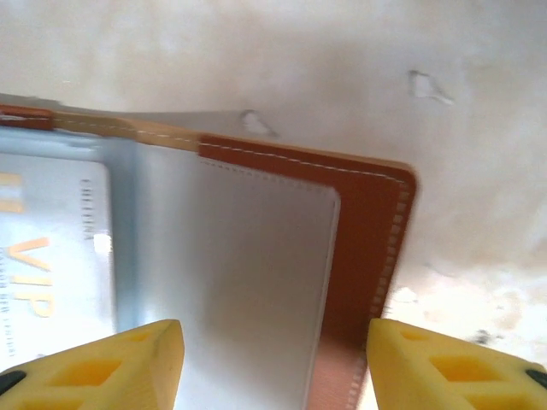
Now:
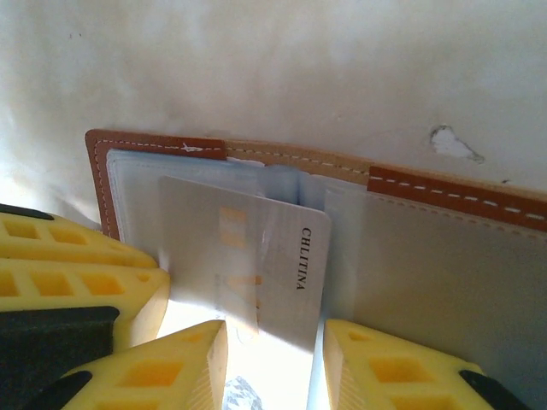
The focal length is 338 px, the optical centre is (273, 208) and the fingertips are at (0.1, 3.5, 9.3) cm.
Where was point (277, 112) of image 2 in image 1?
[112, 88]
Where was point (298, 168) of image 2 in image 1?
[135, 140]
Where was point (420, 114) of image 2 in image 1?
[232, 100]
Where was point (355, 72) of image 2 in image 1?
[182, 61]
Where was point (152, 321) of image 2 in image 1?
out of view
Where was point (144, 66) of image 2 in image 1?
out of view
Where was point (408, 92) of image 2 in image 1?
[224, 82]
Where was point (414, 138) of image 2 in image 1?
[229, 119]
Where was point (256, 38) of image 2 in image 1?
[88, 15]
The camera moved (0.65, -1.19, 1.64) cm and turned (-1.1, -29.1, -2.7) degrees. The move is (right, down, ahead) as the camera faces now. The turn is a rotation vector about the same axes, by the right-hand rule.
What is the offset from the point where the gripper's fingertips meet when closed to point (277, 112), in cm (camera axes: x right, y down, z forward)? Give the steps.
In image 1: (112, 88)
Lens distortion: small
With the camera's turn undone = (112, 88) rotated by (1.1, 29.1, 2.7) degrees = (299, 89)
Disparity in y = 89 - 112 = -23 px
Pixels from centre = 89 - 208 = -119 px
Depth = (focal length · move down - pixels from centre · move ahead) / disparity = (338 · (-1.19) - (-119) · 1.64) / (-23) = (-402.22 - (-195.16)) / (-23) = -207.06 / (-23) = 9.0 cm
Right of the camera = (x - centre x) · depth / focal length = (277 - 273) · 9.0 / 338 = 0.1 cm
Down from the camera = (y - centre y) · depth / focal length = (112 - 208) · 9.0 / 338 = -2.6 cm
Offset = (right, down, depth) - fingertips = (0.1, -2.6, 9.0) - (0.1, 3.5, 9.3) = (0.0, -6.1, -0.3) cm
If I closed now, would that point be between the fingertips? no
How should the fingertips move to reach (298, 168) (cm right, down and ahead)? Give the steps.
In image 1: (135, 140)
Lens distortion: small
With the camera's turn undone = (135, 140) rotated by (1.1, 29.1, 2.7) degrees = (317, 136)
Disparity in y = 136 - 168 = -32 px
Pixels from centre = 136 - 208 = -72 px
Depth = (focal length · move down - pixels from centre · move ahead) / disparity = (338 · (-1.19) - (-72) · 1.64) / (-32) = (-402.22 - (-118.08)) / (-32) = -284.14 / (-32) = 8.9 cm
Right of the camera = (x - centre x) · depth / focal length = (298 - 273) · 8.9 / 338 = 0.7 cm
Down from the camera = (y - centre y) · depth / focal length = (168 - 208) · 8.9 / 338 = -1.1 cm
Offset = (right, down, depth) - fingertips = (0.7, -1.1, 8.9) - (0.1, 3.5, 9.3) = (0.6, -4.6, -0.4) cm
If I closed now, would that point be between the fingertips? no
